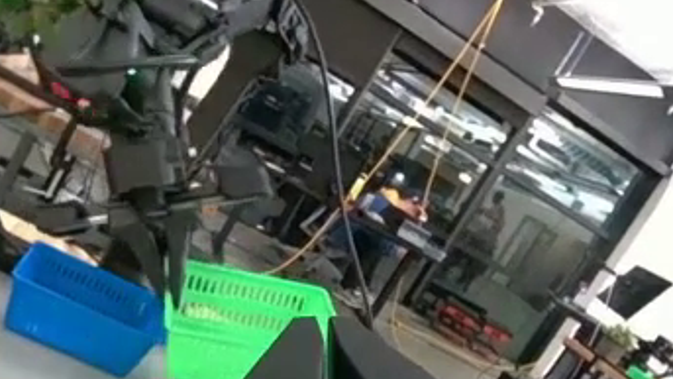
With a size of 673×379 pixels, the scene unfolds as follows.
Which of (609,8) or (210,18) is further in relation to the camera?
(609,8)

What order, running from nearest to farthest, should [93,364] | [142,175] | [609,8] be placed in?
[142,175], [93,364], [609,8]

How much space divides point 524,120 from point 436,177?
0.706 m

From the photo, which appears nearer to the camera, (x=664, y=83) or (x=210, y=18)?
(x=210, y=18)

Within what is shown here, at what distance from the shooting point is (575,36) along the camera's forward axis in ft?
14.614

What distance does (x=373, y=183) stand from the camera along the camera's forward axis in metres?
4.326

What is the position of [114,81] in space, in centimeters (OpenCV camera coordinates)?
(-16.0, -7.7, 45.4)

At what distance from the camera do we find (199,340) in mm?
540

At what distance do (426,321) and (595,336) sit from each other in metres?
1.231

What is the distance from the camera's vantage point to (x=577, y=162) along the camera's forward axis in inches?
180.19

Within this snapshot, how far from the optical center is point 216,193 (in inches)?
20.09

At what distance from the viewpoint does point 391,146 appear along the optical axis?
4296mm

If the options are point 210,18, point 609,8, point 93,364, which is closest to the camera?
point 210,18

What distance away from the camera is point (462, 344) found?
456.5cm

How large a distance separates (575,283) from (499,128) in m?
1.281

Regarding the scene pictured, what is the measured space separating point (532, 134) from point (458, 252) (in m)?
0.940

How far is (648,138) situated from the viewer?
4630 mm

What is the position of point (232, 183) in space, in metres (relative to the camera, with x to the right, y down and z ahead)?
(-0.085, -0.004, 0.511)

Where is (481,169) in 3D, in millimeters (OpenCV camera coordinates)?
(977, -123, 4460)

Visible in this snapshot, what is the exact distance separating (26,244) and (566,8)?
14.030 feet

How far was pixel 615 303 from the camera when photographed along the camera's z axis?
3.825 meters

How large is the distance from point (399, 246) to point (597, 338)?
130.6cm
